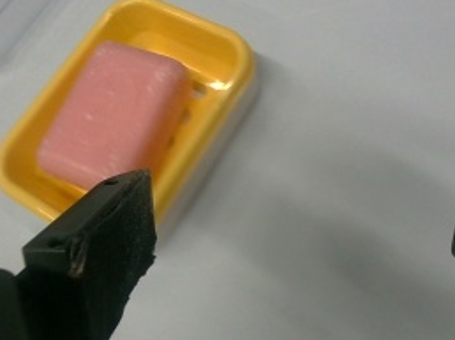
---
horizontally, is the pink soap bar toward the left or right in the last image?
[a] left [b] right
a
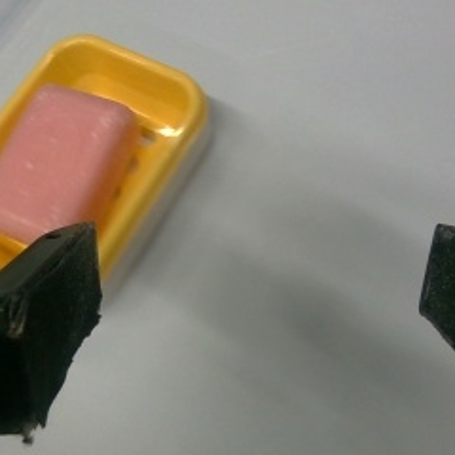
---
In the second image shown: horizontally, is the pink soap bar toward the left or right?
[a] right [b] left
b
